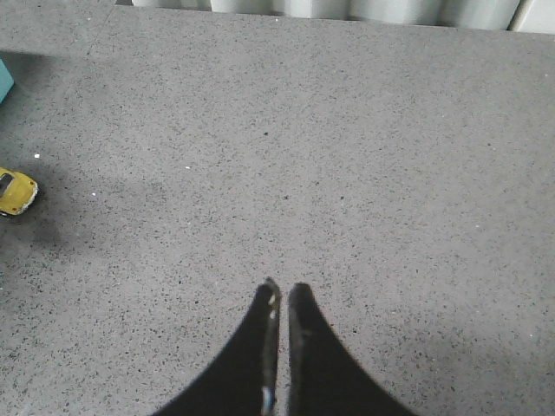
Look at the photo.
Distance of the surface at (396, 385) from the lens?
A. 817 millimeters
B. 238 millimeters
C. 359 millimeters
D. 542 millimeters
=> C.
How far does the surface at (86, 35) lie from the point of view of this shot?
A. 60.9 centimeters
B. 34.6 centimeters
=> A.
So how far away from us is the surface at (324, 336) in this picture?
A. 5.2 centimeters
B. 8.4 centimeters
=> B.
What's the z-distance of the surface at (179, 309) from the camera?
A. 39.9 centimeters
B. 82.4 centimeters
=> A.
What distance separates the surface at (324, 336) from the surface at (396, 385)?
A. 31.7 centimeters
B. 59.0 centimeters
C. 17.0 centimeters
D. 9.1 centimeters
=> A.
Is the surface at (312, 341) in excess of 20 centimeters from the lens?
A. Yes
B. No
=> B.
